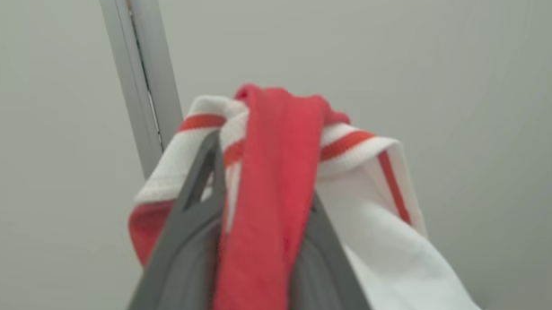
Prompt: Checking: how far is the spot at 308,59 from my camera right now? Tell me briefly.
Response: About 24 inches from the camera.

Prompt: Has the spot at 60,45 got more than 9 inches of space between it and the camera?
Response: Yes

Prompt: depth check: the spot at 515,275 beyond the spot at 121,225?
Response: Yes

